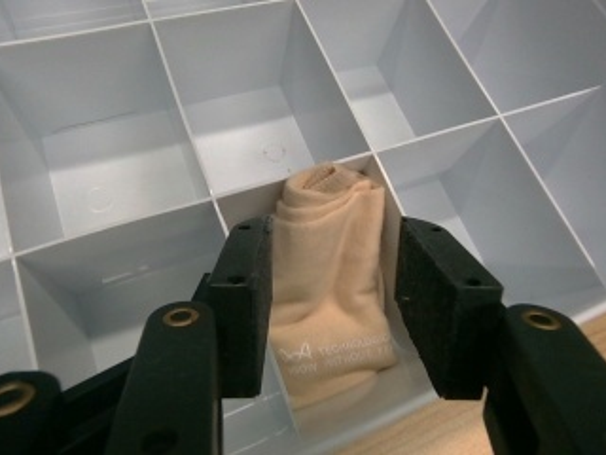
Prompt: Do you think the spot at pixel (207, 69) or the rolled beige sock at (330, 275) is closer to the camera?
Response: rolled beige sock at (330, 275)

Prompt: I'm wondering how far the spot at pixel (207, 69) is from the rolled beige sock at (330, 275). Give it in inches. Round it. Leave out the unit.
Response: 5

Prompt: which of the spot at pixel (553, 268) and the spot at pixel (156, 218) does the camera see from farther away
Response: spot at pixel (553, 268)

Prompt: The spot at pixel (256, 72) or the spot at pixel (595, 313): which one is nearer the camera?
Response: spot at pixel (595, 313)

Prompt: Taking the spot at pixel (544, 334) as the closer one, how much farther is the spot at pixel (595, 270)? Give it in inches. Round it. Leave out the unit.
Response: 3

Prompt: Based on this photo, what's the distance between the spot at pixel (544, 334) and the spot at pixel (595, 313)? Give it in inches. Round it. Leave out the unit.
Response: 3

